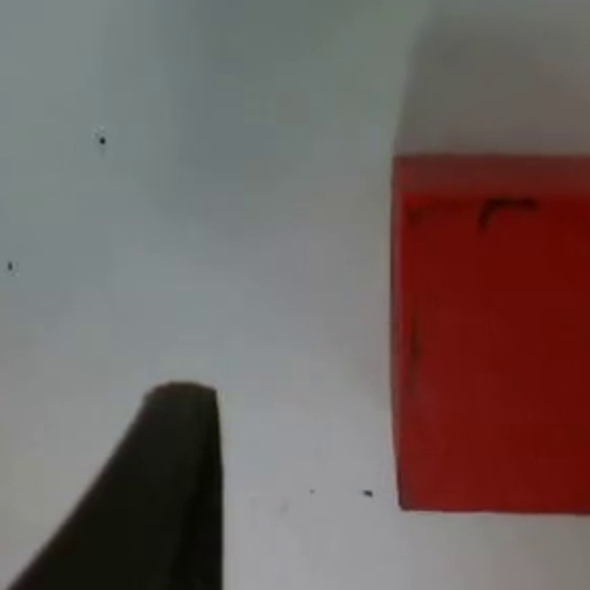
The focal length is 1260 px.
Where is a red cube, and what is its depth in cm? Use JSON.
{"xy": [570, 287], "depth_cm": 18.7}
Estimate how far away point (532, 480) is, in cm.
18.9
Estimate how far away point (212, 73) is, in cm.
23.7
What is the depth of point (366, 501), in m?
0.241
